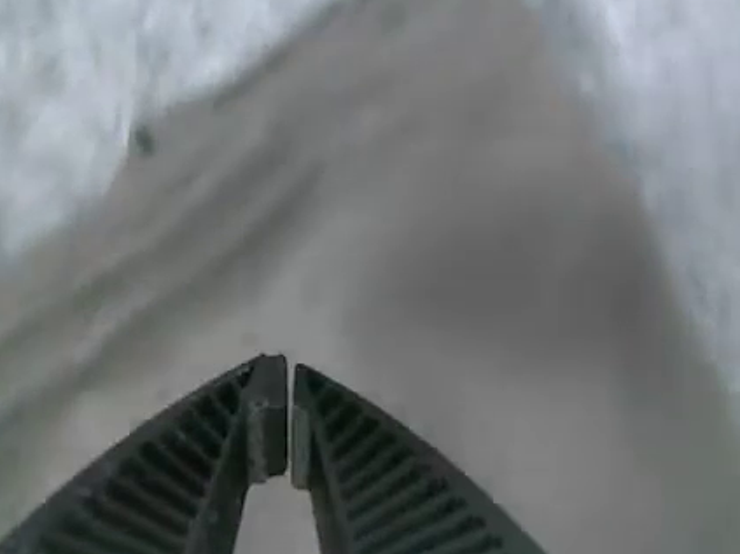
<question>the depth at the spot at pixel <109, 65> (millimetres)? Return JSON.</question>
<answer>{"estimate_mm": 154}</answer>
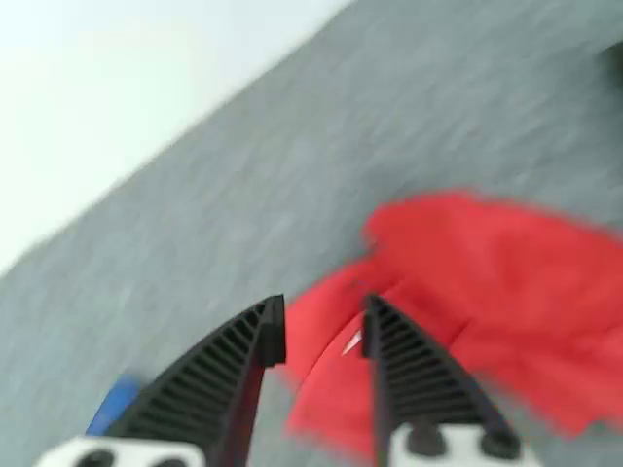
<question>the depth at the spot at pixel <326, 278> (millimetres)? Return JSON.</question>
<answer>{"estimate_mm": 342}</answer>
